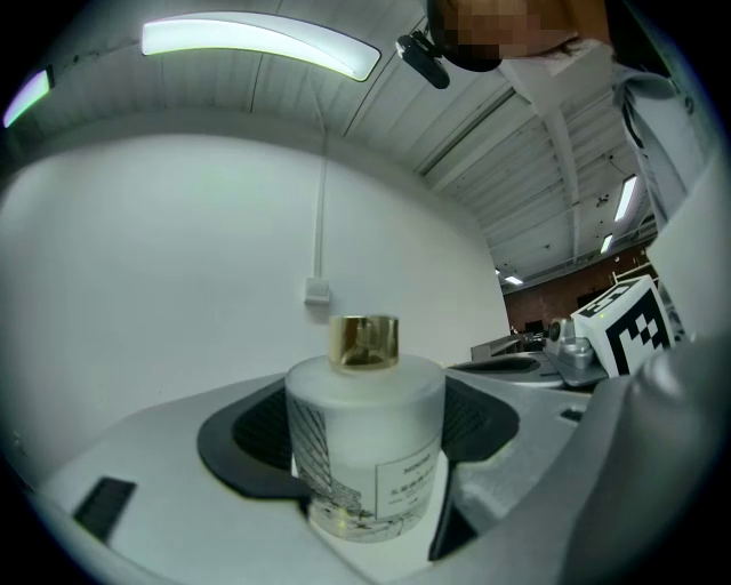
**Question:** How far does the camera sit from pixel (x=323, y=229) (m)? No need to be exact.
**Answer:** about 0.72 meters

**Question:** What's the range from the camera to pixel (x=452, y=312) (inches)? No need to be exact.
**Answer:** about 41 inches

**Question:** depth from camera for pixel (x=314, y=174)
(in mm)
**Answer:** about 798 millimeters

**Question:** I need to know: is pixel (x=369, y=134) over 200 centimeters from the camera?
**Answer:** nope

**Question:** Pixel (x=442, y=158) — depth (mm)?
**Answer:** about 1238 millimeters

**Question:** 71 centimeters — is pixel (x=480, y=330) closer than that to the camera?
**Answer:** nope

